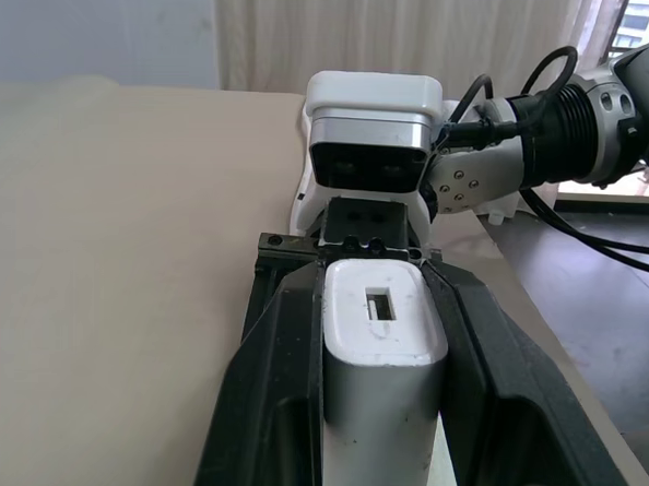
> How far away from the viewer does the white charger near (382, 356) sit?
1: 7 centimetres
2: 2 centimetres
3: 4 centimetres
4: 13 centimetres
1
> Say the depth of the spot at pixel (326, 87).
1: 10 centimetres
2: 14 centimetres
2
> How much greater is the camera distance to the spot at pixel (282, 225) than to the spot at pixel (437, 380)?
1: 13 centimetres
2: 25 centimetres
2
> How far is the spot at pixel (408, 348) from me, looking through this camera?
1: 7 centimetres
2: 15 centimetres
1
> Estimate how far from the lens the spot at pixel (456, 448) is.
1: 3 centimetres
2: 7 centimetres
2
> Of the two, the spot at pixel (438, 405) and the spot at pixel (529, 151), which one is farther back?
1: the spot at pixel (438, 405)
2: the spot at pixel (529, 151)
2
